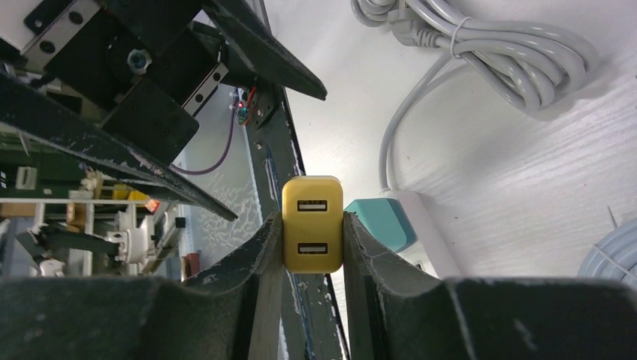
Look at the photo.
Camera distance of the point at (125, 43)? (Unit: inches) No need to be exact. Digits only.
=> 7
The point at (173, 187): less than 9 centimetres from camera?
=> no
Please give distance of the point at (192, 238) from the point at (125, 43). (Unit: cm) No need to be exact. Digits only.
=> 66
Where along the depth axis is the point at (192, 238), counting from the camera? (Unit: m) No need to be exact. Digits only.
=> 0.78
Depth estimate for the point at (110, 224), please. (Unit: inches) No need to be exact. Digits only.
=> 149
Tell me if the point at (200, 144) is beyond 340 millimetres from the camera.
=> yes
